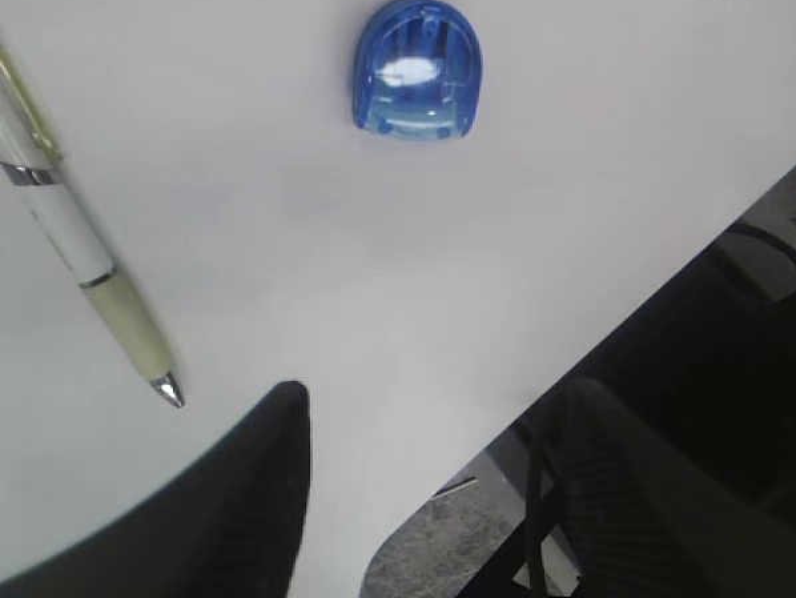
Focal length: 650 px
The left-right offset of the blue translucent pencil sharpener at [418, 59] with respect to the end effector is 0.5 cm to the left.
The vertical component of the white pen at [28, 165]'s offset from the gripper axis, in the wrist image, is 3.1 cm up.
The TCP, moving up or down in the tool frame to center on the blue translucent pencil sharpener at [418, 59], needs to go 5.9 cm up.
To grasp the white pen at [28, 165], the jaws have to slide left.
